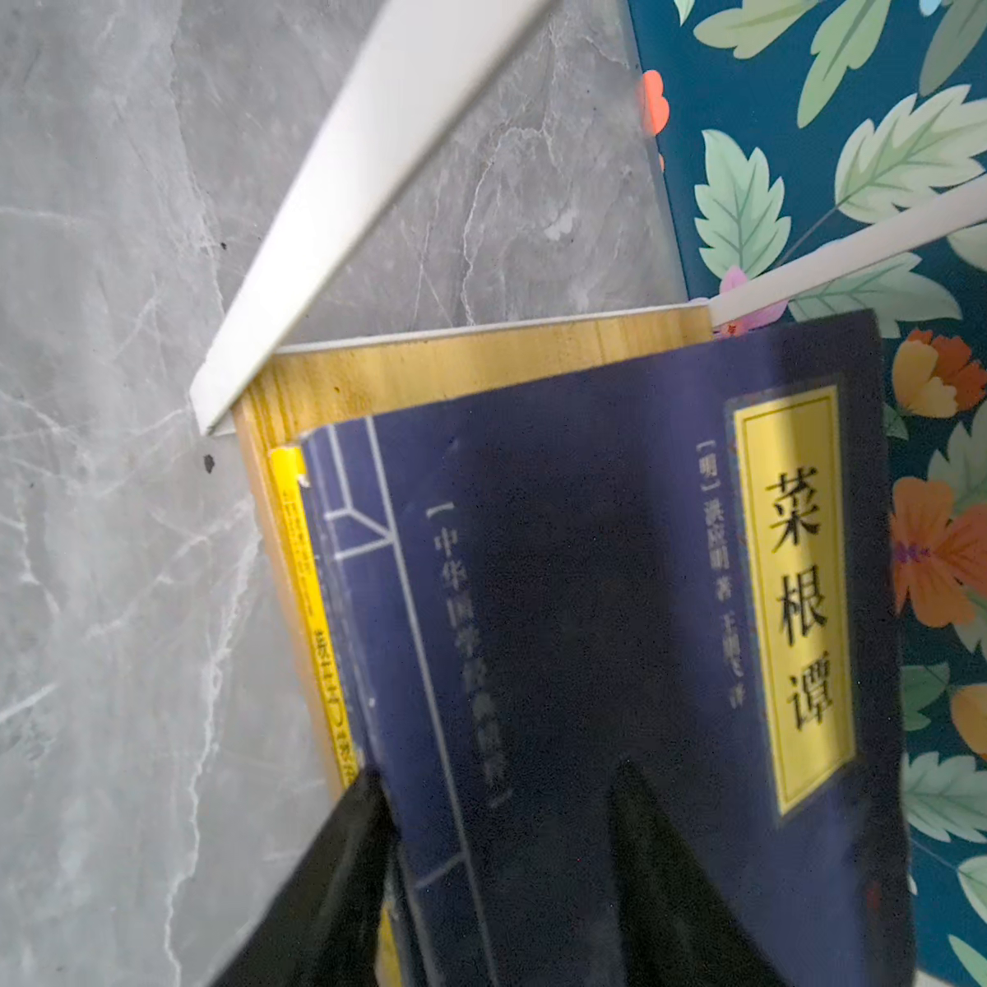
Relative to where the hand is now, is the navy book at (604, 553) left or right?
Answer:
Right.
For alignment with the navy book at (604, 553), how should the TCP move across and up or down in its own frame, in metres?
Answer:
Right: 0.02 meters / up: 0.03 meters.
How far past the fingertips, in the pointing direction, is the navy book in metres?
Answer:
0.02 meters.
